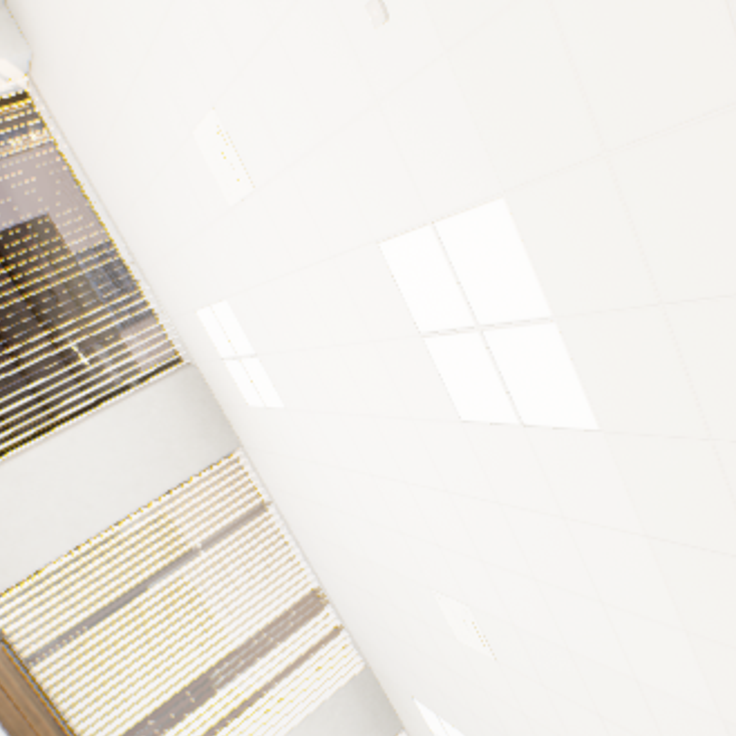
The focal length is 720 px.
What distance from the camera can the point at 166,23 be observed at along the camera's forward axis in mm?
4101

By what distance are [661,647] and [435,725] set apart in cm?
483

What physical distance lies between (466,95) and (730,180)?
0.99m

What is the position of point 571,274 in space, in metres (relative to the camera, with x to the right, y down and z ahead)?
(0.72, -0.33, 2.45)

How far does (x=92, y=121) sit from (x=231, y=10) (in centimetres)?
313

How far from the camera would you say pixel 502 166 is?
2477 mm

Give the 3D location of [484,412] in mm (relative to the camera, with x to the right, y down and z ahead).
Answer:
(573, 218, 3388)

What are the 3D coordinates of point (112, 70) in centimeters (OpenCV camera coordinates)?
(-170, -202, 516)

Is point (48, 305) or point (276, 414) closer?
point (276, 414)

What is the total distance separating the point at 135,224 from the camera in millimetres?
6703

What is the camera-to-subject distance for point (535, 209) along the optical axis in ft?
8.01

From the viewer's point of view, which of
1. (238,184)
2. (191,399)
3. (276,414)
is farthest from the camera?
(191,399)

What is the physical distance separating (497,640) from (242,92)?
3690 millimetres

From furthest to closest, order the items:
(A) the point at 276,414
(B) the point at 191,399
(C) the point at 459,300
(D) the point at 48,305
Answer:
(D) the point at 48,305
(B) the point at 191,399
(A) the point at 276,414
(C) the point at 459,300

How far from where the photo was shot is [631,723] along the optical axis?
147 inches

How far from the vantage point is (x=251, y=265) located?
489 centimetres

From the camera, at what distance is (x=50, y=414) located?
59.5 metres

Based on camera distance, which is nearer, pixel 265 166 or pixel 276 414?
pixel 265 166

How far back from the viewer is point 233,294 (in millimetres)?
5486

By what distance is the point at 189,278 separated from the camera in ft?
20.4

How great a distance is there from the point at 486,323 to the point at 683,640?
163 cm

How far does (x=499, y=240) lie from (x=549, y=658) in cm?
277

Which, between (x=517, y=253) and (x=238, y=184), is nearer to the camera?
(x=517, y=253)
